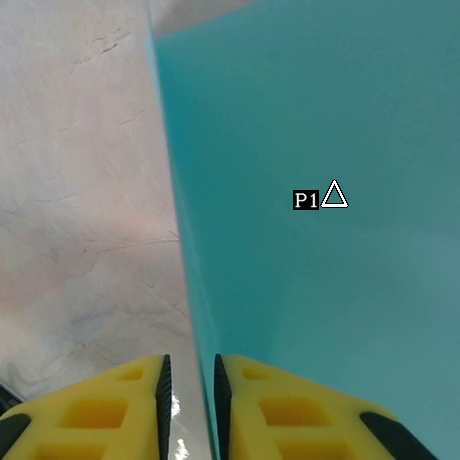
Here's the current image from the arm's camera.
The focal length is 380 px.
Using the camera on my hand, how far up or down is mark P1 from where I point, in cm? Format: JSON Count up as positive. {"up_cm": 3.4}
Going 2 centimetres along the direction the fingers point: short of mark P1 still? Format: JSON {"estimate": true}
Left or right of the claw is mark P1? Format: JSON {"estimate": "right"}
